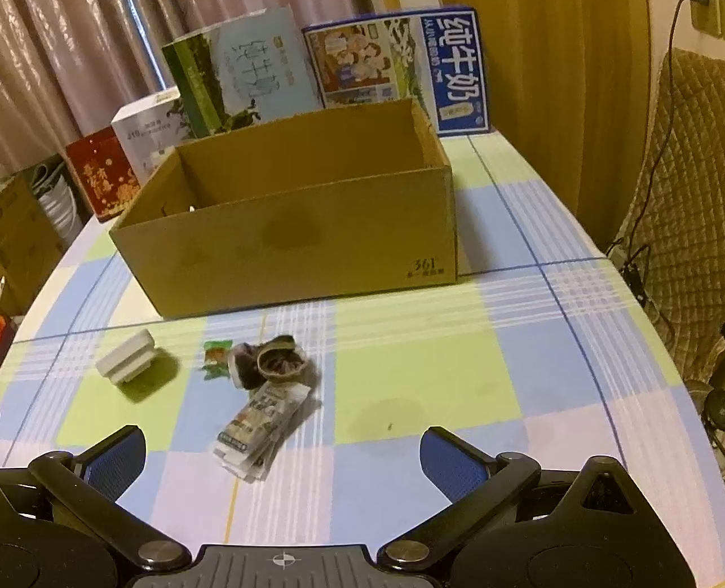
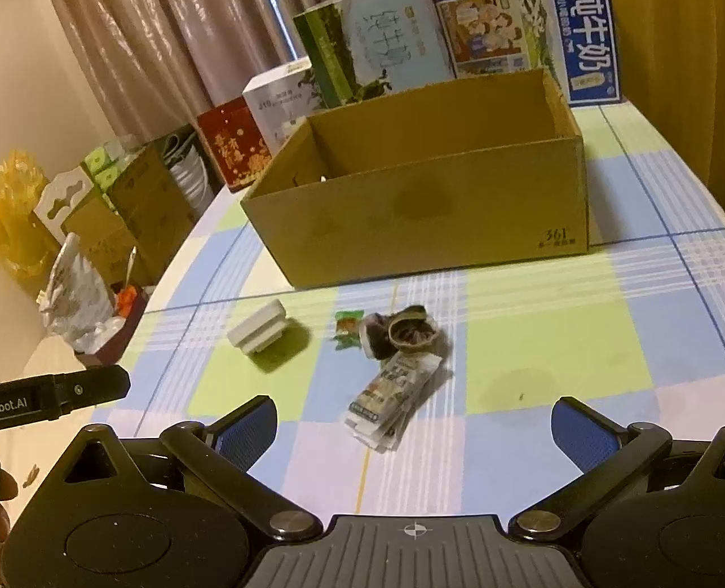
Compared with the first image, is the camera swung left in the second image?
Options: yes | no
yes
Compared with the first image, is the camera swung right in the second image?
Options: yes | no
no
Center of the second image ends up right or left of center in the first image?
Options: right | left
left
